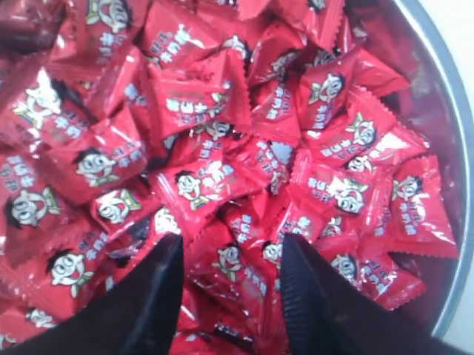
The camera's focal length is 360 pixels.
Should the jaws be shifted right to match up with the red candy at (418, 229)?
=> yes
